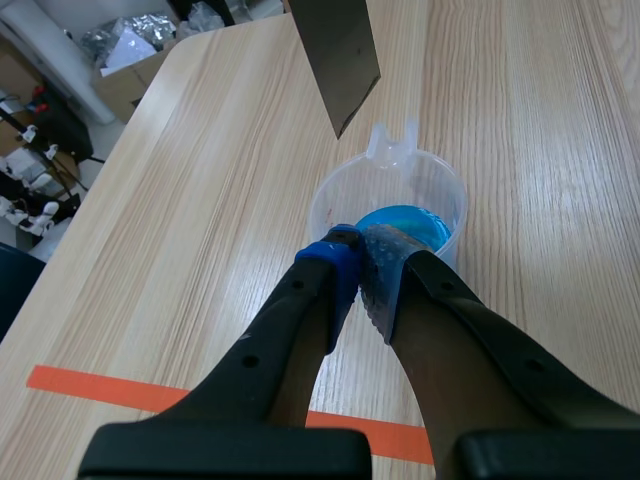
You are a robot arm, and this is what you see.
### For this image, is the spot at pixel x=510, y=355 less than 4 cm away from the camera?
no

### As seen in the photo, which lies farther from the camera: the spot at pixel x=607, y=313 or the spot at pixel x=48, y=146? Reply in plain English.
The spot at pixel x=48, y=146 is more distant.

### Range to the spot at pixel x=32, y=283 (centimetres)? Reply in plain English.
The spot at pixel x=32, y=283 sits about 52.4 cm away.

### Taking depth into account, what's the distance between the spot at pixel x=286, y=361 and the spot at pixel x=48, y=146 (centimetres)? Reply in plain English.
About 193.3 cm, straight-line.

